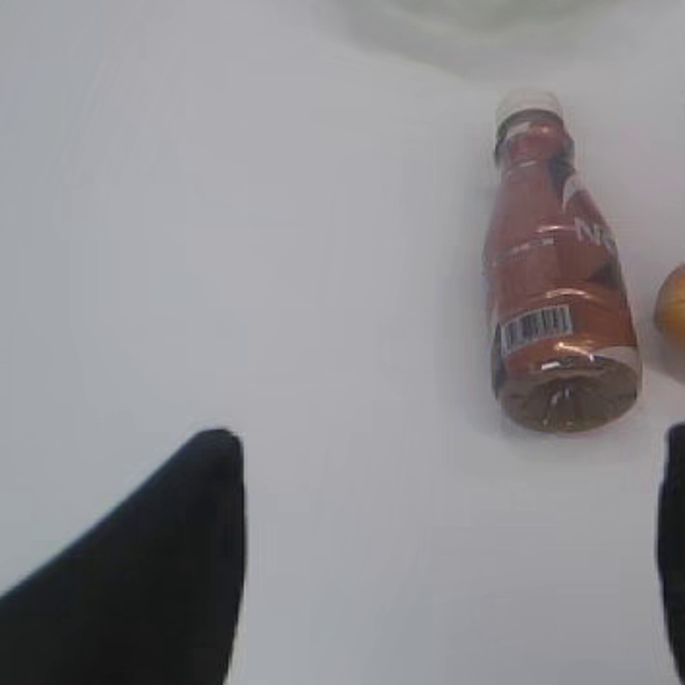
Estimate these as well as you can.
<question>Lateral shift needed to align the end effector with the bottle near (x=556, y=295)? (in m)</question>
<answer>0.042 m right</answer>
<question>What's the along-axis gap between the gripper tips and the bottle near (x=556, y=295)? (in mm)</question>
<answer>about 226 mm</answer>
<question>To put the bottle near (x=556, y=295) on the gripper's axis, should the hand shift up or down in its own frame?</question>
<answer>down</answer>
